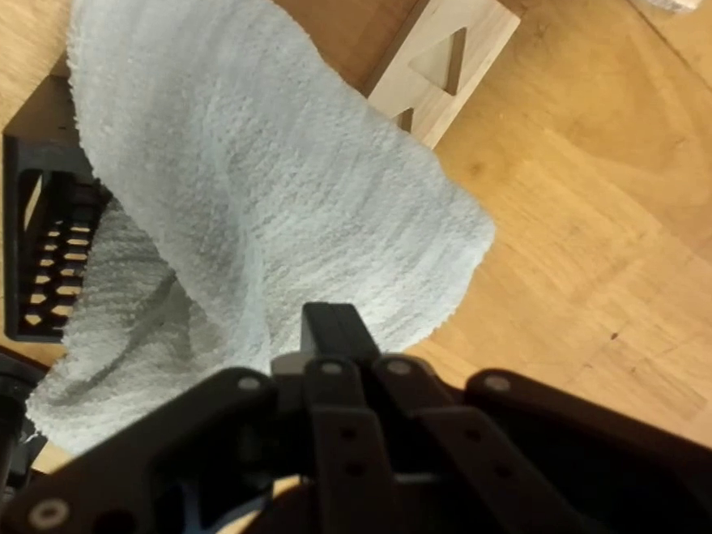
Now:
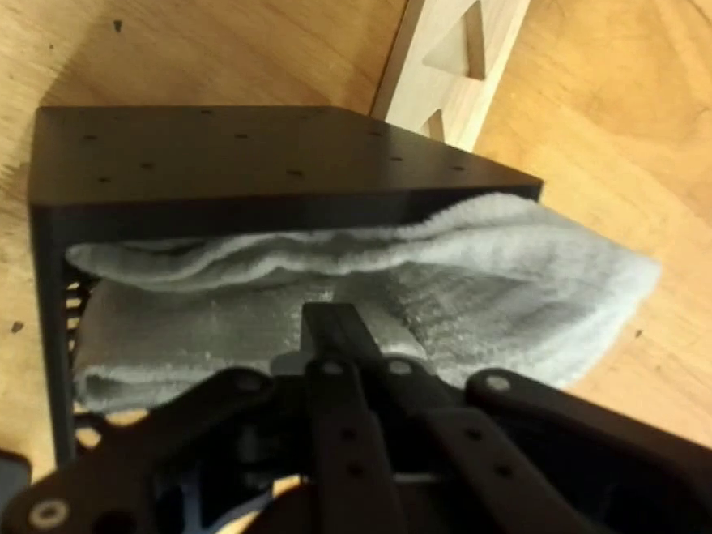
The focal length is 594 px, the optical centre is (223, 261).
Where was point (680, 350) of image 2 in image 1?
[655, 356]
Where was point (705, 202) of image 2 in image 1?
[680, 222]
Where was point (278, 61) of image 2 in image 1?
hidden
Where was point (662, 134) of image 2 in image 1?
[640, 159]
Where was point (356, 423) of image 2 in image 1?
on the gripper
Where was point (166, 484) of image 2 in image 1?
on the gripper
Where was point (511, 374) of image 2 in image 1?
on the gripper
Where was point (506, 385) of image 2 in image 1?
on the gripper
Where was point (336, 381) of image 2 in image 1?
on the gripper
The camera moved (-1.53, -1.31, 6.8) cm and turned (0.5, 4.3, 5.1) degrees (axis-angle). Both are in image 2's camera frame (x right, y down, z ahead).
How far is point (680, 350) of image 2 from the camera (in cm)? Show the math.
Match in image 1: (655, 356)
Lens distortion: small
With the camera's turn undone = (655, 356) rotated by (-0.5, -4.3, -5.1) degrees = (597, 321)
Disparity in x = 597 - 680 = -83 px
Pixels from centre = 597 - 223 = 374 px
Depth = (focal length * move right - pixels from centre * move ahead) / disparity = (594 * (-1.53) - 374 * 6.8) / (-83) = (-908.82 - 2543.2) / (-83) = -3452.02 / (-83) = 41.6 cm
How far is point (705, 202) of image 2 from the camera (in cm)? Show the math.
Match in image 1: (680, 222)
Lens distortion: small
With the camera's turn undone = (680, 222) rotated by (-0.5, -4.3, -5.1) degrees = (608, 193)
Disparity in x = 608 - 705 = -97 px
Pixels from centre = 608 - 223 = 385 px
Depth = (focal length * move right - pixels from centre * move ahead) / disparity = (594 * (-1.53) - 385 * 6.8) / (-97) = (-908.82 - 2618) / (-97) = -3526.82 / (-97) = 36.4 cm
